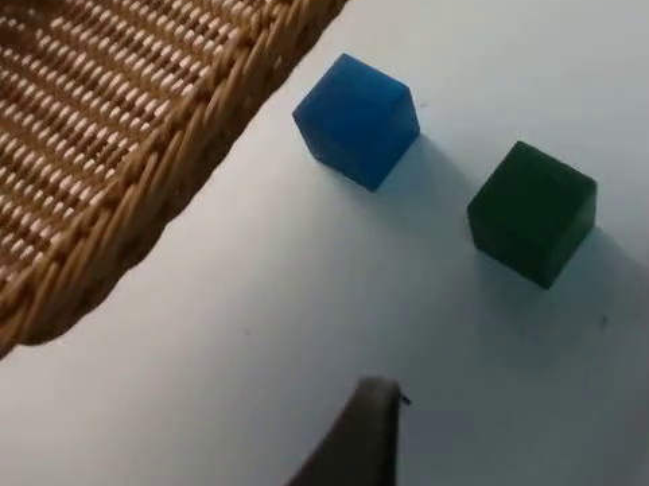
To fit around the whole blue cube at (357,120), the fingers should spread 65 millimetres.
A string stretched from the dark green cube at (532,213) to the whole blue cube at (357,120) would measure 110 millimetres.
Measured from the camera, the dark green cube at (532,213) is 403 millimetres away.
